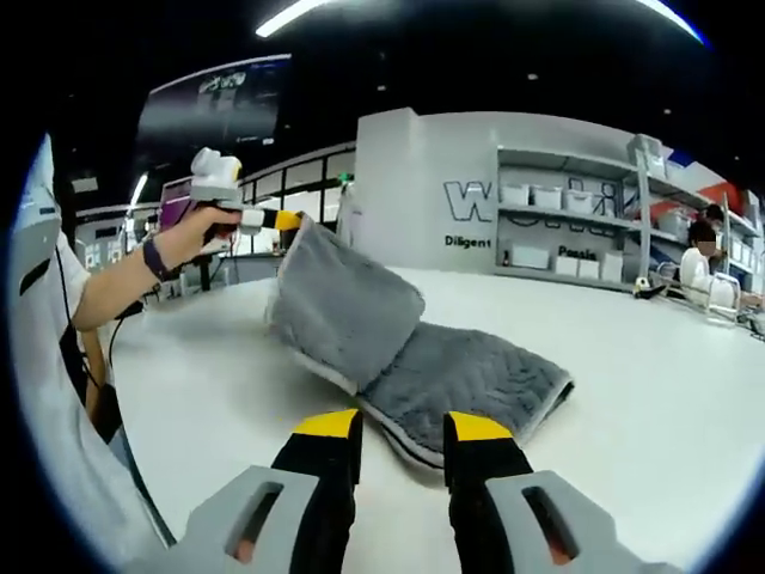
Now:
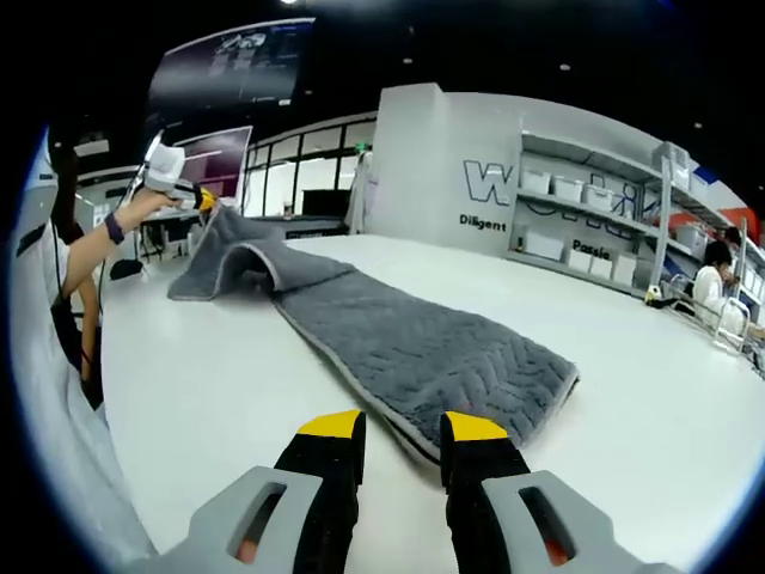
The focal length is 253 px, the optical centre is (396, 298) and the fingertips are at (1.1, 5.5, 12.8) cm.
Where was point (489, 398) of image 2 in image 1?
[474, 404]
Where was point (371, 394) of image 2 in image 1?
[367, 403]
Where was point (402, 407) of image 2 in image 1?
[395, 411]
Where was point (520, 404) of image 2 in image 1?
[505, 409]
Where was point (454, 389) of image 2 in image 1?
[441, 396]
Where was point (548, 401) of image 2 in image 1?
[535, 406]
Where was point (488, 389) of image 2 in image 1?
[473, 396]
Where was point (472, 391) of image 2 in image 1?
[457, 398]
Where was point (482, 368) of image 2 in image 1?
[470, 378]
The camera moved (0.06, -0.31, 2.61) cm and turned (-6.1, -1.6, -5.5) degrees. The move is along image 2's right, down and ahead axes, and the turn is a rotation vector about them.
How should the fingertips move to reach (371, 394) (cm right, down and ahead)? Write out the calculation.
Same point in image 1: (367, 403)
Lens distortion: too large to triangulate
Depth ≈ 15.3 cm
Right of the camera ≈ -1.6 cm
Down from the camera ≈ 6.1 cm
Offset = (right, down, depth) − fingertips = (-1.6, 6.1, 15.3) − (1.1, 5.5, 12.8) = (-2.7, 0.6, 2.5) cm
Between the fingers? no
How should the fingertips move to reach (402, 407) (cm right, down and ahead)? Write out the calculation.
Same point in image 1: (395, 411)
Lens distortion: too large to triangulate
Depth ≈ 13.9 cm
Right of the camera ≈ 0.3 cm
Down from the camera ≈ 6.4 cm
Offset = (right, down, depth) − fingertips = (0.3, 6.4, 13.9) − (1.1, 5.5, 12.8) = (-0.8, 0.9, 1.1) cm
Between the fingers? maybe
